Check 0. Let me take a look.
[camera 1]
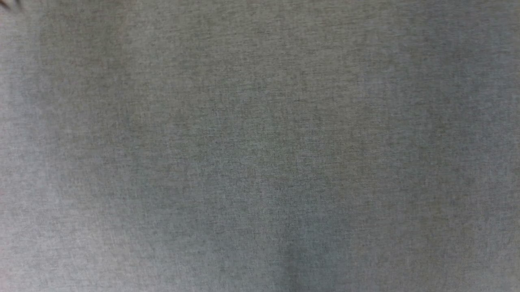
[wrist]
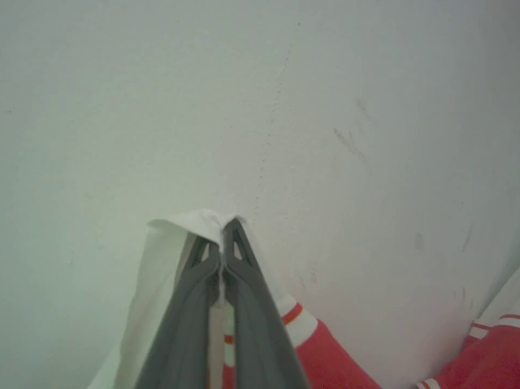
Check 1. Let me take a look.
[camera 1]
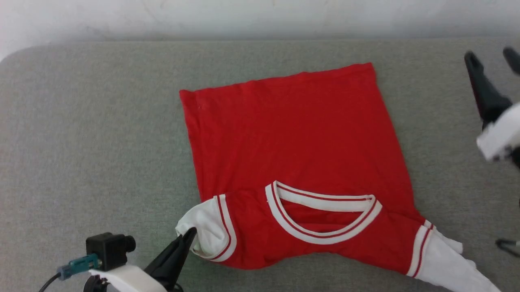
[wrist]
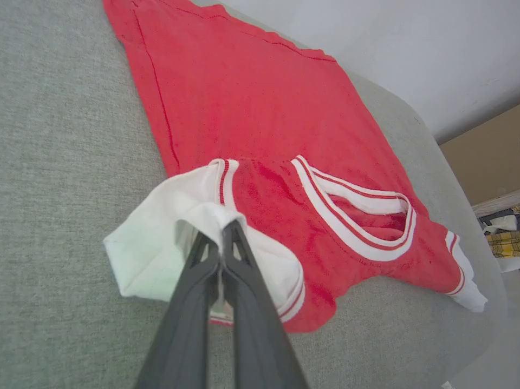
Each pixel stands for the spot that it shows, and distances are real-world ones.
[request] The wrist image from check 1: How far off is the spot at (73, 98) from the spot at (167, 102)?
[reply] 5.8 cm
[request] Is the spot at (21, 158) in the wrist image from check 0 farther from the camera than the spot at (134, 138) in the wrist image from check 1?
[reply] no
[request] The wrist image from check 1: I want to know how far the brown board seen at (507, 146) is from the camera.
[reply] 85.1 cm
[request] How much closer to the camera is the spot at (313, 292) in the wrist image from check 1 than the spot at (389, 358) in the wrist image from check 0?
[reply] 3.3 cm
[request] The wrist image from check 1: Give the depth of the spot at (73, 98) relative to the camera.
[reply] 15.2 cm
